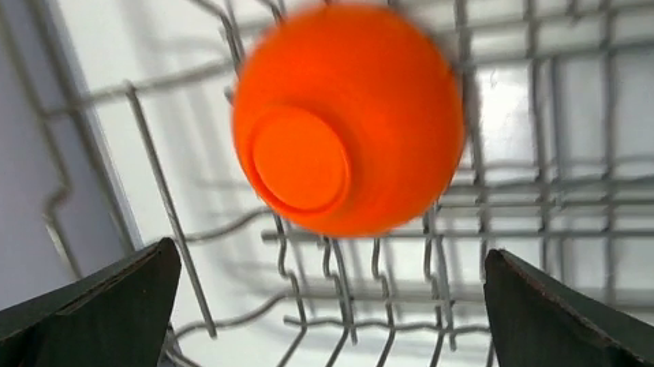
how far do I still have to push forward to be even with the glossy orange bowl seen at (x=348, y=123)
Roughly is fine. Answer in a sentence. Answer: In the pointing direction, the distance still to close between the jaws and the glossy orange bowl is 7 centimeters.
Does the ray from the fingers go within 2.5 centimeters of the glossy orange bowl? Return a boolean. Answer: True
